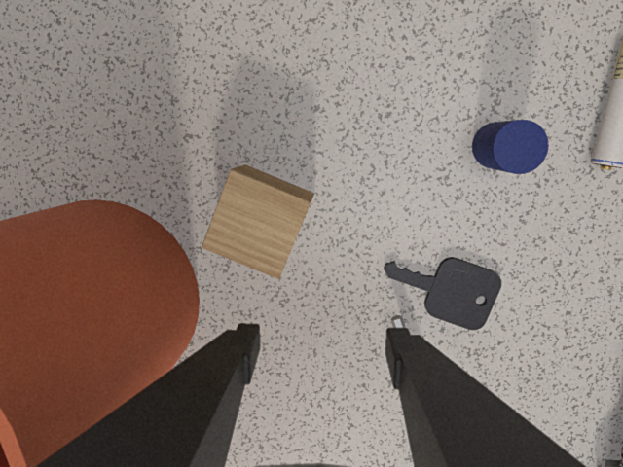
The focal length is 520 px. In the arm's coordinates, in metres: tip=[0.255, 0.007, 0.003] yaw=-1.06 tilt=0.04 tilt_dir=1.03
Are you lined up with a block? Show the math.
Block: pixel (257, 220)
Spot straight below the gripper: (328, 269)
Error right in the image ≈ -0.023 m
Error up in the image ≈ 0.023 m
Image right, in the arm's axes = (cos(yaw), sin(yaw)) = (cos(-1.06), sin(-1.06)) = (0.489, -0.872)
Image up, in the arm's axes = (-sin(yaw), cos(yaw)) = (0.872, 0.489)
Move = error right × image right + error up × image up = -0.023 × (0.489, -0.872) + 0.023 × (0.872, 0.489) = (0.009, 0.031) m
Target = tip + move = (0.255, 0.007) + (0.009, 0.031) = (0.264, 0.038) m
Distance to move = √(0.009² + 0.031²) = 0.032 m
Lined up (within 0.02 m)? 0.032 ≥ 0.02, so no
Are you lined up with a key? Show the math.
Key: pixel (454, 291)
Spot straight below the gripper: (328, 269)
Error right in the image ≈ 0.047 m
Error up in the image ≈ -0.006 m
Image right, in the arm's axes = (cos(yaw), sin(yaw)) = (cos(-1.06), sin(-1.06)) = (0.489, -0.872)
Image up, in the arm's axes = (-sin(yaw), cos(yaw)) = (0.872, 0.489)
Move = error right × image right + error up × image up = 0.047 × (0.489, -0.872) + (-0.006) × (0.872, 0.489) = (0.018, -0.044) m
Target = tip + move = (0.255, 0.007) + (0.018, -0.044) = (0.273, -0.037) m
Distance to move = √(0.018² + (-0.044)²) = 0.048 m
Lined up (within 0.02 m)? 0.048 ≥ 0.02, so no
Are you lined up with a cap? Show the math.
Cap: pixel (511, 146)
Spot straight below the gripper: (328, 269)
Error right in the image ≈ 0.056 m
Error up in the image ≈ 0.047 m
Image right, in the arm's axes = (cos(yaw), sin(yaw)) = (cos(-1.06), sin(-1.06)) = (0.489, -0.872)
Image up, in the arm's axes = (-sin(yaw), cos(yaw)) = (0.872, 0.489)
Move = error right × image right + error up × image up = 0.056 × (0.489, -0.872) + 0.047 × (0.872, 0.489) = (0.068, -0.026) m
Target = tip + move = (0.255, 0.007) + (0.068, -0.026) = (0.323, -0.019) m
Distance to move = √(0.068² + (-0.026)²) = 0.073 m
Lined up (within 0.02 m)? 0.073 ≥ 0.02, so no
